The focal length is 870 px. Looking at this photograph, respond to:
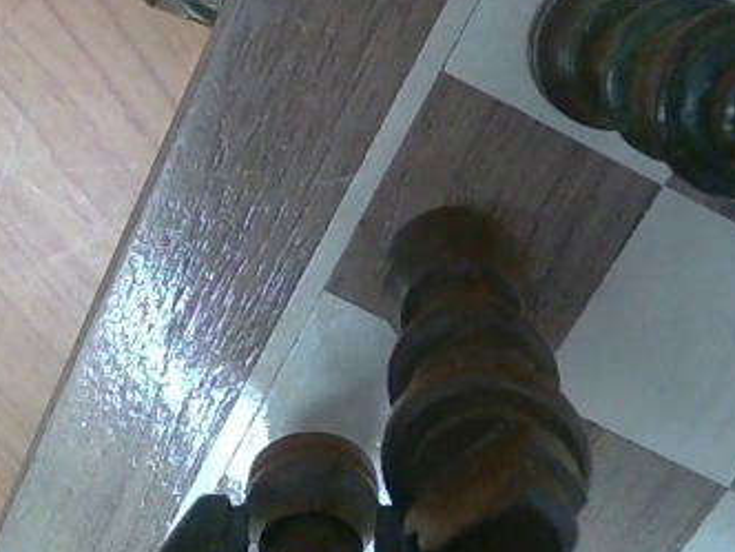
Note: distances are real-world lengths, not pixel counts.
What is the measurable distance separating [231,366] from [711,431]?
2.45 inches

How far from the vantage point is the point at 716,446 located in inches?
4.55

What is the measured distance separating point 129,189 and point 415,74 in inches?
2.08

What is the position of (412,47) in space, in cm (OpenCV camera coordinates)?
(0.5, -2.6, 9.9)

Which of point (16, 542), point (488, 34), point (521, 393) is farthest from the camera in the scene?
point (16, 542)

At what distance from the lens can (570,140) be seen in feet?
0.337

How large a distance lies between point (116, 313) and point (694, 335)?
0.073 meters

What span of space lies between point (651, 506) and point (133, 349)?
72 mm

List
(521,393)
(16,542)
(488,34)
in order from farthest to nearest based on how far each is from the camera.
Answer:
(16,542) > (488,34) > (521,393)

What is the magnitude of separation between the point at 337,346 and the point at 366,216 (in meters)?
0.018

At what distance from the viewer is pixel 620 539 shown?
0.121 meters

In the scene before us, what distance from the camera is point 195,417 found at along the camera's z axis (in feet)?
0.381

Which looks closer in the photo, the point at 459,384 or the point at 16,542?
the point at 459,384

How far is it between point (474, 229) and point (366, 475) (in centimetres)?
3.4

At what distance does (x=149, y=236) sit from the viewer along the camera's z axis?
108 millimetres

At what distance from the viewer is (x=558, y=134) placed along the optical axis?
0.103m

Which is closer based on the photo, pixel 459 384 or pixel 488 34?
pixel 459 384

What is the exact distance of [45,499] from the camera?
121 mm

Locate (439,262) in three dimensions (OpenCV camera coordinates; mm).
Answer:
(8, -2, 96)

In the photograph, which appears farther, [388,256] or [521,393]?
[388,256]

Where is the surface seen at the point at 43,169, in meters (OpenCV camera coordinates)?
(-0.050, -0.016, 0.130)

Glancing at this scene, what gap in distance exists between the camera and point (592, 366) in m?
0.112

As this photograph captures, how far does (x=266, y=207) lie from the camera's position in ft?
0.349
